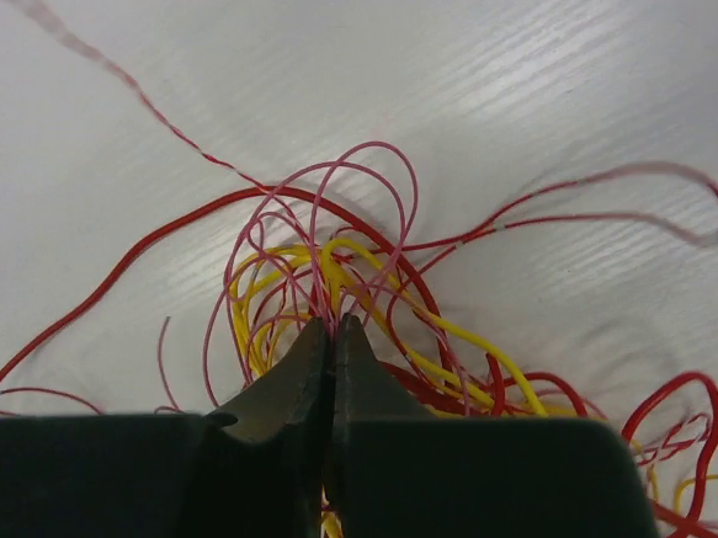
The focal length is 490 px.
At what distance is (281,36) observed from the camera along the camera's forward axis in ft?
0.54

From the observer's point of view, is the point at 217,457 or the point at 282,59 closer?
the point at 217,457

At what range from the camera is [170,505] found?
0.03 metres

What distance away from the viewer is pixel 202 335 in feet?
0.65

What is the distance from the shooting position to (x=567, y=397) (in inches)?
6.70

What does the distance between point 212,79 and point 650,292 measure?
0.546ft

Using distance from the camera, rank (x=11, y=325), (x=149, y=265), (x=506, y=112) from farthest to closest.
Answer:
(x=11, y=325)
(x=149, y=265)
(x=506, y=112)

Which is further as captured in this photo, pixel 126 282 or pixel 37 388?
pixel 37 388

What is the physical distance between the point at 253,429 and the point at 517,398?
129mm

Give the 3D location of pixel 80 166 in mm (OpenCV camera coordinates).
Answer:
(-110, -41, 190)

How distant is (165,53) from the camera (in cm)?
17.2

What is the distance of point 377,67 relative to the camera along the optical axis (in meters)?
0.16

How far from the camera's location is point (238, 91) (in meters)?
0.17

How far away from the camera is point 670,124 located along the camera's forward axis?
14.7 cm

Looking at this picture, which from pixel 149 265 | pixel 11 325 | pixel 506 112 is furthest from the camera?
pixel 11 325

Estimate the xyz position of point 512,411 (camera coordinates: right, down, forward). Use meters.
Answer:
(0.054, 0.050, 0.172)

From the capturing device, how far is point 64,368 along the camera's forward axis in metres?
0.21

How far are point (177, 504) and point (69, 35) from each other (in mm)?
203

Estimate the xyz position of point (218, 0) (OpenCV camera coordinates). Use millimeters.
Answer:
(-48, -92, 164)

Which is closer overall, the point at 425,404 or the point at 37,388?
the point at 425,404

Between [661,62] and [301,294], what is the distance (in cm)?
13.7

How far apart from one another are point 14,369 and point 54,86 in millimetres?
130

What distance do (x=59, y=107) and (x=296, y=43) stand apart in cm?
9.9
